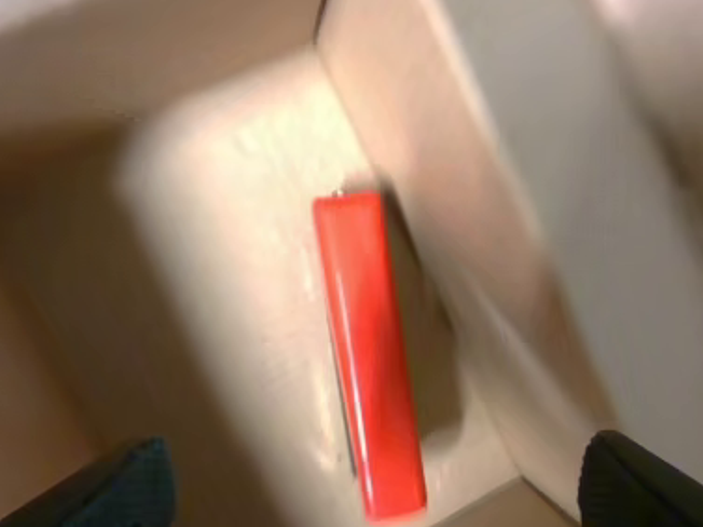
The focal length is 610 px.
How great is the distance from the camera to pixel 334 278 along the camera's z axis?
18.3cm

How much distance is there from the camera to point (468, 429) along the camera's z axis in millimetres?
224

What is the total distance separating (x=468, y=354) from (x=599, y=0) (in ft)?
0.46

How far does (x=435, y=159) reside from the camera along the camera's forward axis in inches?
6.34

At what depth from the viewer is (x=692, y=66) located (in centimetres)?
22.6

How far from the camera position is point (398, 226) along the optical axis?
215mm

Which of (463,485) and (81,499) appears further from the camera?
(463,485)

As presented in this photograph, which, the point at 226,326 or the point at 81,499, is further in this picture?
the point at 226,326

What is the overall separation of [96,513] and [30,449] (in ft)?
0.39

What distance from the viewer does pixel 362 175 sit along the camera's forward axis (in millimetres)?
213

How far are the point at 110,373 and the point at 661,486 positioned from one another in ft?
0.59

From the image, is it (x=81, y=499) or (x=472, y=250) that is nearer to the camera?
(x=81, y=499)

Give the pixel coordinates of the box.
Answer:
[532, 168]

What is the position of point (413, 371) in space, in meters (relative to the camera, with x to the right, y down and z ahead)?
(0.023, 0.039, 0.220)

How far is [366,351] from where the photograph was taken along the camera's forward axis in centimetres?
18.3

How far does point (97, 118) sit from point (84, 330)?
0.07m

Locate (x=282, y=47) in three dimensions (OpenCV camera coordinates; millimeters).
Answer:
(-22, -70, 195)

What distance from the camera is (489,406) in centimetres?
22.3
